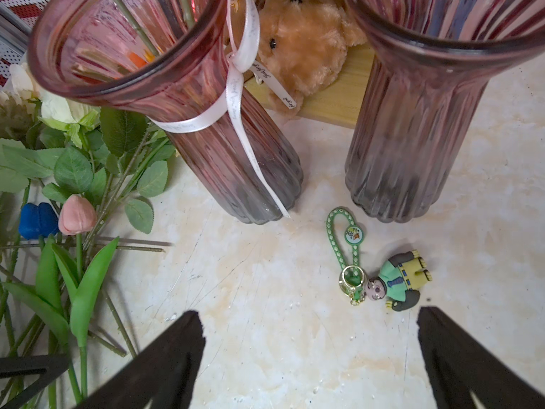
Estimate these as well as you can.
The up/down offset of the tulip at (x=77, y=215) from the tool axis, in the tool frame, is 6.5 centimeters down.
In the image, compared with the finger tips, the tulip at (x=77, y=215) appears higher.
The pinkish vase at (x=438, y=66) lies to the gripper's right.
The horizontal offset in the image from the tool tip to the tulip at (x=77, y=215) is 28.3 centimeters to the left.
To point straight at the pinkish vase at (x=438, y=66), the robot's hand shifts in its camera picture up.
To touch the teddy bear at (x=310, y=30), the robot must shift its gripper 0.1 centimeters to the left, 11.6 centimeters up and 22.7 centimeters forward.
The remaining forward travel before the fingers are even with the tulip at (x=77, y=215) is 18.2 centimeters.
